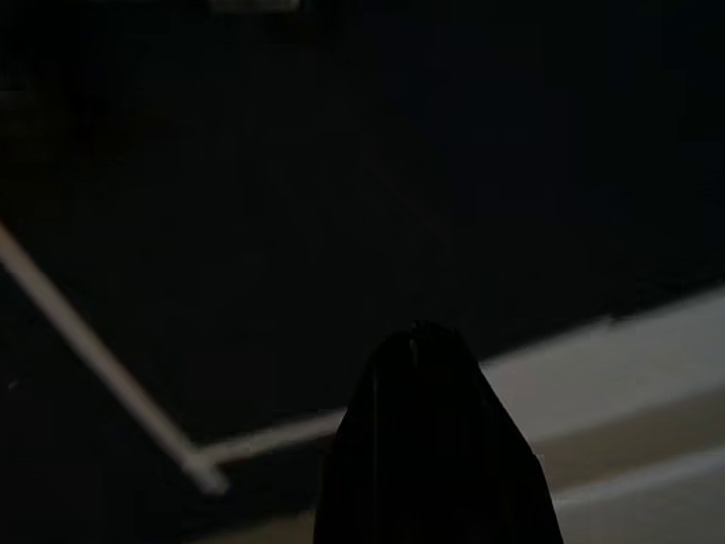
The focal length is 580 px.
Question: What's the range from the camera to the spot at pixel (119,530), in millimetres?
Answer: Approximately 850 mm.

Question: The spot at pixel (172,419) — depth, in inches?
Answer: The camera is 29.1 in from the spot at pixel (172,419).

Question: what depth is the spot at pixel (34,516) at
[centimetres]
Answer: The camera is 83.7 cm from the spot at pixel (34,516).

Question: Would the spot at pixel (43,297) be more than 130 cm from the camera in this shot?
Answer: No

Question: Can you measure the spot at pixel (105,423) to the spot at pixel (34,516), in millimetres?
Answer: 224 mm

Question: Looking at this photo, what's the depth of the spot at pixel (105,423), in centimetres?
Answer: About 75.0 cm.

